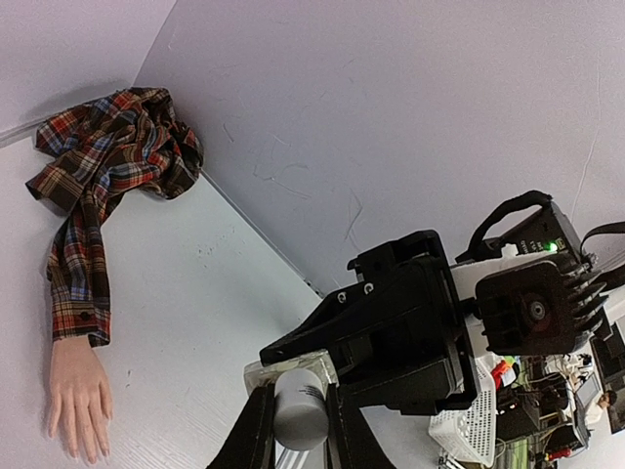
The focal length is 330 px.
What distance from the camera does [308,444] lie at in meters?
0.077

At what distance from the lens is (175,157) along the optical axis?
65.0 centimetres

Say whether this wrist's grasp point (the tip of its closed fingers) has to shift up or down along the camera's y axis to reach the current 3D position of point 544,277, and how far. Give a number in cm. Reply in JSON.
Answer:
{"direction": "up", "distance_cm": 3.5}

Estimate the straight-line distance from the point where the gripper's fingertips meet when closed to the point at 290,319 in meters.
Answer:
0.605

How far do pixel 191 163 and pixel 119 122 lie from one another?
201 mm

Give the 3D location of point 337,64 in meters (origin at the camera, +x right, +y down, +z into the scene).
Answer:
(0.060, -0.297, 0.553)

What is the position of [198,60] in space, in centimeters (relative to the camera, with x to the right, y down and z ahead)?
(-23.2, -37.0, 64.2)

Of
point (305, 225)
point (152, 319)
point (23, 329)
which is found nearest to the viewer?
point (23, 329)

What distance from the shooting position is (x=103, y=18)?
461mm

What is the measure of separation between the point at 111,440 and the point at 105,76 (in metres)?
0.723

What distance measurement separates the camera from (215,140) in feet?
2.370

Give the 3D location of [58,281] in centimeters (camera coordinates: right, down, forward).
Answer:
(-34.3, 7.4, 37.2)

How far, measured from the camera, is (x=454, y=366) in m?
0.140

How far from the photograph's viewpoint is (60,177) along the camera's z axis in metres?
0.436

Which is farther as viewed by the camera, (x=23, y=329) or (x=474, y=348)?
(x=23, y=329)

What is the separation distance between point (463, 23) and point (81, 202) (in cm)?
69.1

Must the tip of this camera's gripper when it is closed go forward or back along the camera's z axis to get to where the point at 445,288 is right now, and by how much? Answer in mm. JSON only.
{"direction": "forward", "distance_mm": 63}

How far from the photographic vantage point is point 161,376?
1.475ft

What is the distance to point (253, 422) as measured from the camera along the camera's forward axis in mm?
71

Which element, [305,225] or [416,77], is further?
[305,225]

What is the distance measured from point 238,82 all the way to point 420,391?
65.8cm

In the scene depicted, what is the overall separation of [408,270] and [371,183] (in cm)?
50.6

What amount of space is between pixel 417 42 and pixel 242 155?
0.432m

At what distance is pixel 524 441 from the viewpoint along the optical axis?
2.646 meters

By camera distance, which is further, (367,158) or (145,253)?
(367,158)

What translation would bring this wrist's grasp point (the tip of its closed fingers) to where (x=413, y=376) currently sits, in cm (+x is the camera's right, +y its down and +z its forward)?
(4.8, 1.4, 3.9)

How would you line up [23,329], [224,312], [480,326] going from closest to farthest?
[480,326] → [23,329] → [224,312]
